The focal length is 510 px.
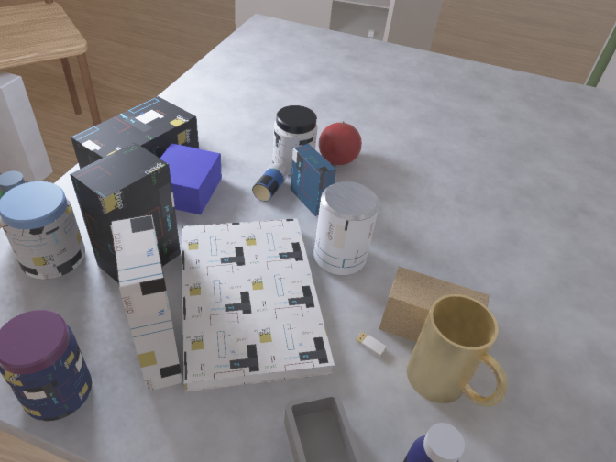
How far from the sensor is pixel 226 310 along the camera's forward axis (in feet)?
2.005

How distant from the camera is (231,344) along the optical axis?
1.895ft

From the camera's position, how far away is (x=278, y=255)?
0.683 metres

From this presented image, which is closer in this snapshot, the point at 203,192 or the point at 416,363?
the point at 416,363

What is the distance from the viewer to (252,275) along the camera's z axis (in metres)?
0.654

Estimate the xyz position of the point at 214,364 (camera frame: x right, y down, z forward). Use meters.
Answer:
(-0.103, 0.147, 0.557)

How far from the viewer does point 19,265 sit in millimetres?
657

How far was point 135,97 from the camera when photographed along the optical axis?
2.264 m

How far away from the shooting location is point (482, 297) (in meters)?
0.601

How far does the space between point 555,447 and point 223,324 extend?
386mm

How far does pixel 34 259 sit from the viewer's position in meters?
0.612

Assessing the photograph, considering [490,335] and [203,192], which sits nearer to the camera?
[490,335]

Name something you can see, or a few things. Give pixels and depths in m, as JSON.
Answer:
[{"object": "jar", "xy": [41, 229], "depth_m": 0.588}, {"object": "box", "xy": [310, 176], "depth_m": 0.743}, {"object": "can", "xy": [345, 227], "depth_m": 0.626}]

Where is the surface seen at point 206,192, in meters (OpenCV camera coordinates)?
(-0.153, -0.057, 0.759)

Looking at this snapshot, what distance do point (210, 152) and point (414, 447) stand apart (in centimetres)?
52.4

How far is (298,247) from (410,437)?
0.279m

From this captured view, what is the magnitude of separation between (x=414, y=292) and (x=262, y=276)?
19.3cm

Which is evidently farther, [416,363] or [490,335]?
[416,363]
